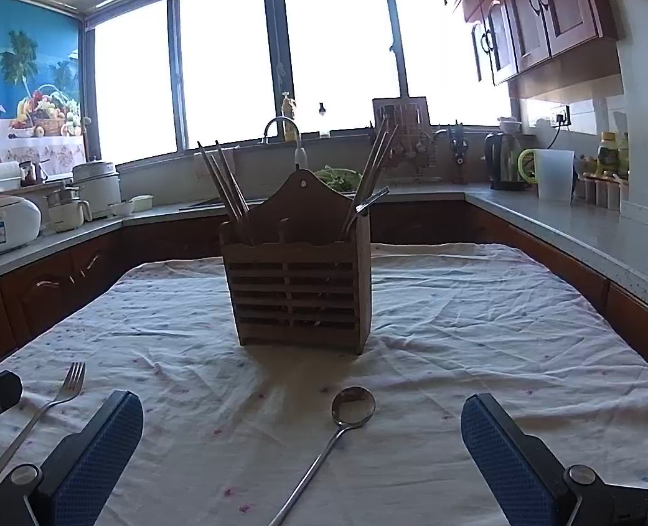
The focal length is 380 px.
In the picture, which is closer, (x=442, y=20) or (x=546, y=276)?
(x=546, y=276)

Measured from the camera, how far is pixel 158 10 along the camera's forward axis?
1.92 m

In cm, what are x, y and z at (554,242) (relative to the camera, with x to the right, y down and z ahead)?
(43.3, -4.3, 62.7)

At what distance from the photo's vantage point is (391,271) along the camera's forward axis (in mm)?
628

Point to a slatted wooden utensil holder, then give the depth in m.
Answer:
[299, 300], 0.387 m

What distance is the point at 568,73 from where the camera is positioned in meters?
1.07

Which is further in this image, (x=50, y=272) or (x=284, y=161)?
(x=284, y=161)

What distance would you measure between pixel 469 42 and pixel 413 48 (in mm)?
330

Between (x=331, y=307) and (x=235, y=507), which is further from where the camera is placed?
(x=331, y=307)

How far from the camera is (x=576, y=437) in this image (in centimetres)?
21.4

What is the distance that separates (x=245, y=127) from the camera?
2.10m

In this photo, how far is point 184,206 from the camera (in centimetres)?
164.4

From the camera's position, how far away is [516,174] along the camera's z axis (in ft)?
4.35

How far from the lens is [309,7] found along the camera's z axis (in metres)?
1.87

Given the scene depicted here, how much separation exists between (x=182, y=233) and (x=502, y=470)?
156.1 centimetres

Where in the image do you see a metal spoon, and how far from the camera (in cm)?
[309,477], 22.1 cm

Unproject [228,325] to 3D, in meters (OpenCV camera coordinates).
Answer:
(-0.122, 0.079, 0.474)

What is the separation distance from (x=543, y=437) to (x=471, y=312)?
0.769 feet

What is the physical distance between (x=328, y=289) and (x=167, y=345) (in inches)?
8.22

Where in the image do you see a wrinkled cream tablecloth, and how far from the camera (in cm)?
[478, 327], 40.5 cm
